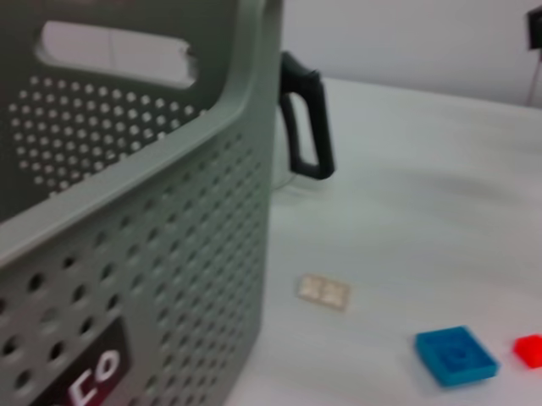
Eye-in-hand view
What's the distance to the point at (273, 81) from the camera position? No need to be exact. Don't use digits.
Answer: Twenty-one centimetres
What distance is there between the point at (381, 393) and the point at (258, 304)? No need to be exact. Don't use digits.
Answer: Eight centimetres
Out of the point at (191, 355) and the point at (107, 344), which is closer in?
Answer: The point at (107, 344)
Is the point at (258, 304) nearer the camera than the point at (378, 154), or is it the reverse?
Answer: The point at (258, 304)
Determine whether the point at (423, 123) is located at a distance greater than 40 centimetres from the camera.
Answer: Yep
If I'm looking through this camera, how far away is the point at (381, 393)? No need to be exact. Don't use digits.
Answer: Twenty-seven centimetres
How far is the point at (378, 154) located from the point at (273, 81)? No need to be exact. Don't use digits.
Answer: Thirty-five centimetres
